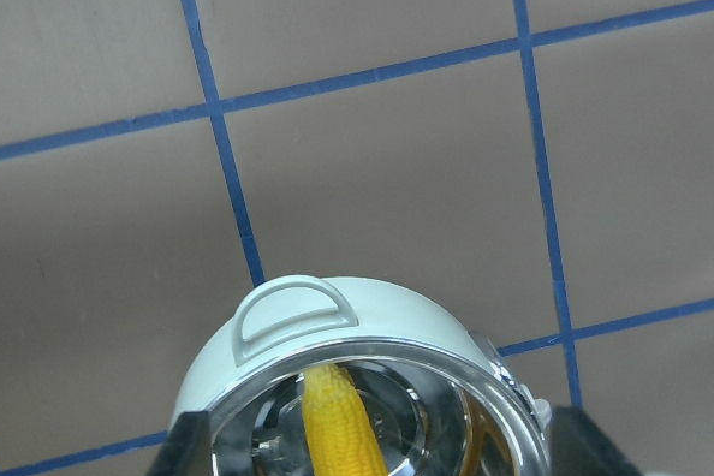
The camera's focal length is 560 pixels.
tool tip to the corn at pixel (346, 457), distance please
Use metres. Roughly is fine. Just the number.

0.22

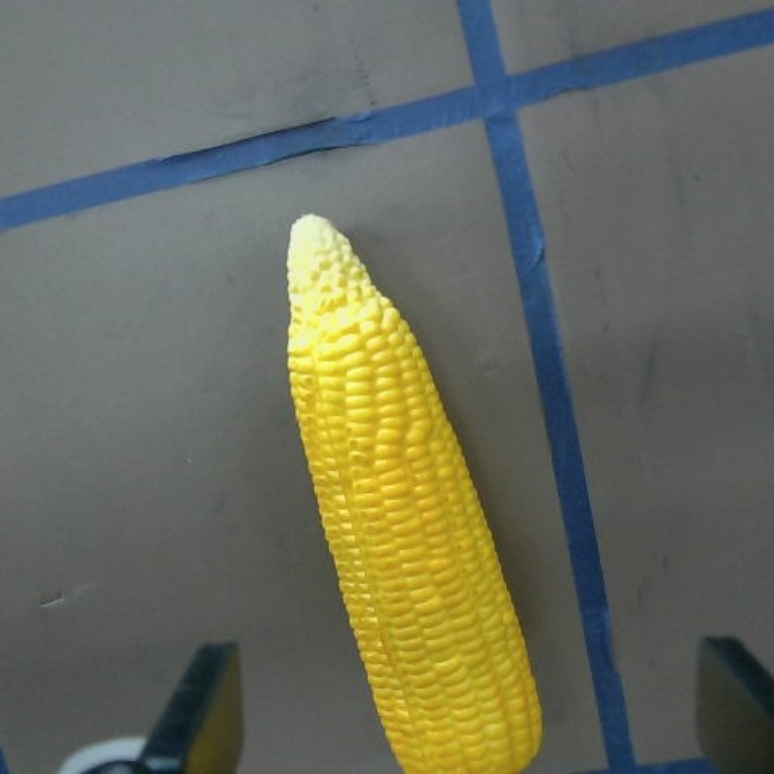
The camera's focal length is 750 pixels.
tool tip to the corn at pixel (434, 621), distance please
Use metres. Roughly is fine. Just the number.

0.06

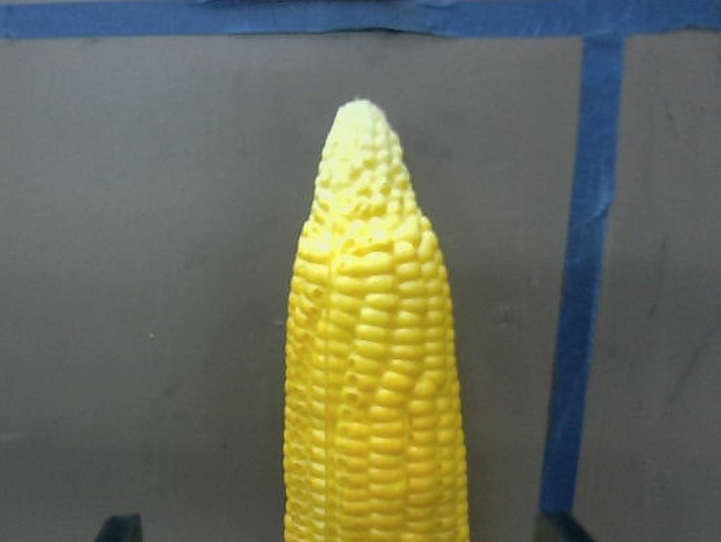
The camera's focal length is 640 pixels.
tool tip to the corn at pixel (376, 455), distance please
Use metres. Roughly is fine. Just the number.

0.02

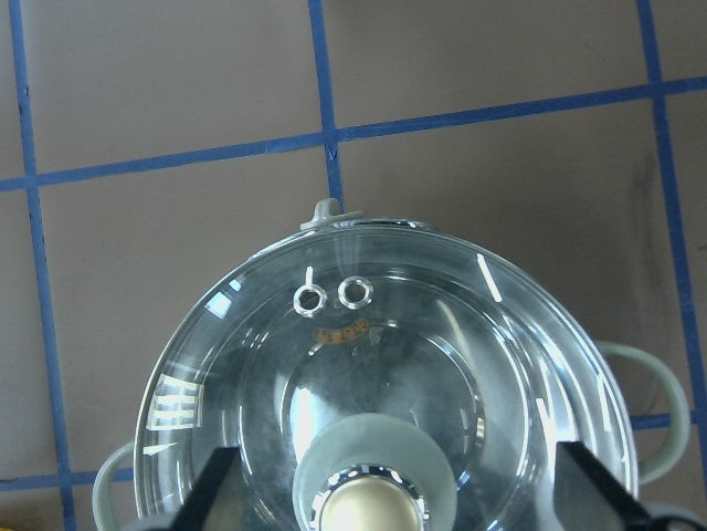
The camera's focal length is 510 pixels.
tool tip to the lid, distance please
Use metres. Roughly is fine. Just the number.

0.17

